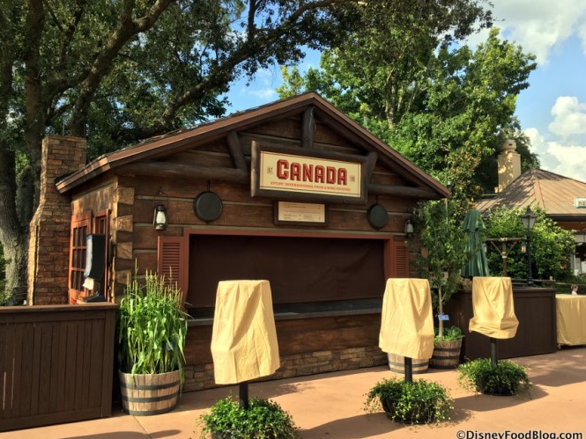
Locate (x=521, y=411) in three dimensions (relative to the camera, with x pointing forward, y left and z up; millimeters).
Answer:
(5454, -2774, -2336)

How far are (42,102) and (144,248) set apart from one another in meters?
8.56

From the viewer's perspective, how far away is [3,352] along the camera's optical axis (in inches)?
179

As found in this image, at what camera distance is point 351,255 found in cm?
801

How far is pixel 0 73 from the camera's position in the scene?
12.4 meters

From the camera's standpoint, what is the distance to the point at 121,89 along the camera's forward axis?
17042mm

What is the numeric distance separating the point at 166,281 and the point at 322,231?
2.66 meters

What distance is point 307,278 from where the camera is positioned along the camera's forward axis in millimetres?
7529

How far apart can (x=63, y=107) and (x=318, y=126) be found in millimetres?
10413

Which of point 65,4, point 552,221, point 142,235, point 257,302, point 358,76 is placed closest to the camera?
point 257,302

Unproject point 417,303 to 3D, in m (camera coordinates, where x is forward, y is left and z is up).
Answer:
(4.89, -1.35, -0.91)

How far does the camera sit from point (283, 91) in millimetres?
25493

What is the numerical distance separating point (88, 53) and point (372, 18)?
8.64m

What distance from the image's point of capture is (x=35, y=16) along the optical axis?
11.3 m

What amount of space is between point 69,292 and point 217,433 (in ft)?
16.7

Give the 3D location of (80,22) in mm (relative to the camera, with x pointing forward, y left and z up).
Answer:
(13863, 6563, 6096)

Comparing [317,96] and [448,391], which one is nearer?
[448,391]

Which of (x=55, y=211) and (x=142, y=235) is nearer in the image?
(x=142, y=235)

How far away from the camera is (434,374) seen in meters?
7.14

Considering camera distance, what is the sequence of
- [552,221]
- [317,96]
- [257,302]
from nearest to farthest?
[257,302] → [317,96] → [552,221]

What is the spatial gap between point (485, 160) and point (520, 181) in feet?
20.7

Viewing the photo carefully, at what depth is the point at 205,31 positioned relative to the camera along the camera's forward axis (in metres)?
15.1

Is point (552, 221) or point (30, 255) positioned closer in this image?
point (30, 255)
